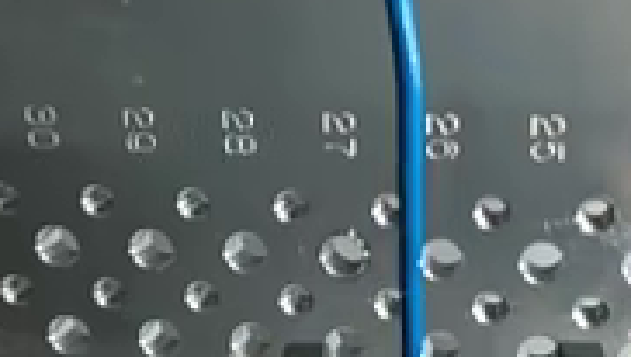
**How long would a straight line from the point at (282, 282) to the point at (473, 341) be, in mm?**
41

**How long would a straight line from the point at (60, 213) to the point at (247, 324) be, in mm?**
44

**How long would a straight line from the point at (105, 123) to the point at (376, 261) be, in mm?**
60

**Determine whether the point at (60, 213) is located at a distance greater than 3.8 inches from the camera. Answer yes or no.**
yes

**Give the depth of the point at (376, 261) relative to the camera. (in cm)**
20.9

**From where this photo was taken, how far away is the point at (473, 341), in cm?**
20.9

